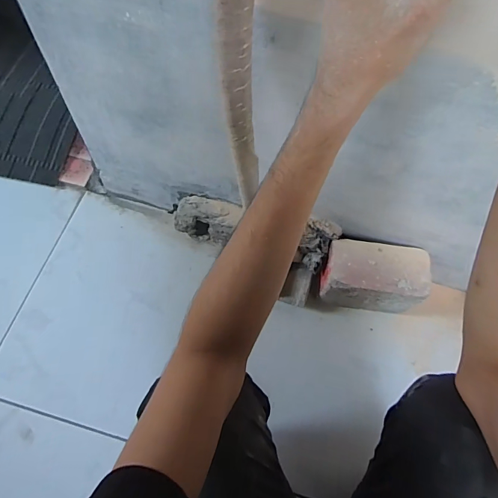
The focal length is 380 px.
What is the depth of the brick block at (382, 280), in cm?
80.2
